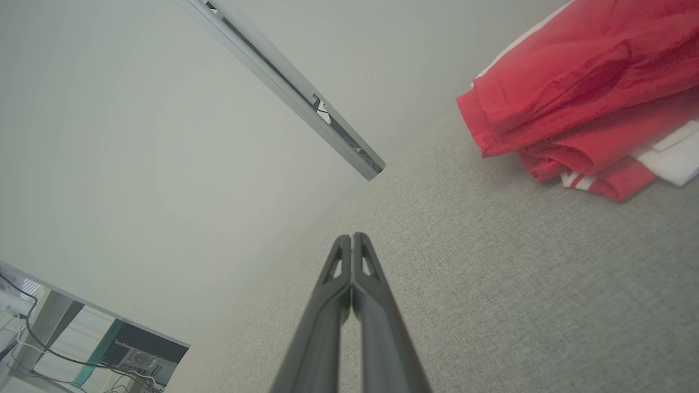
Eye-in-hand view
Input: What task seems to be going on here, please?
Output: The robot seems to be handling or folding a piece of fabric on a flat surface.
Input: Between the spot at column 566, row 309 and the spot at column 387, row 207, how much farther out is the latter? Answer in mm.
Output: 192
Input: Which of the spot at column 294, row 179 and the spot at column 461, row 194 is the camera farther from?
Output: spot at column 294, row 179
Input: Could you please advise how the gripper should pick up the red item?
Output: Open the fingers, pinch the layers together gently at an edge, and lift slowly so they stay neat.
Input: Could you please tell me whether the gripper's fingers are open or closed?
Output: Closed, tips together
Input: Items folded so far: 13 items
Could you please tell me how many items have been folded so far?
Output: 13 items
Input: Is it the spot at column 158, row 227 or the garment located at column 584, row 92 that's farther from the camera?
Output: spot at column 158, row 227
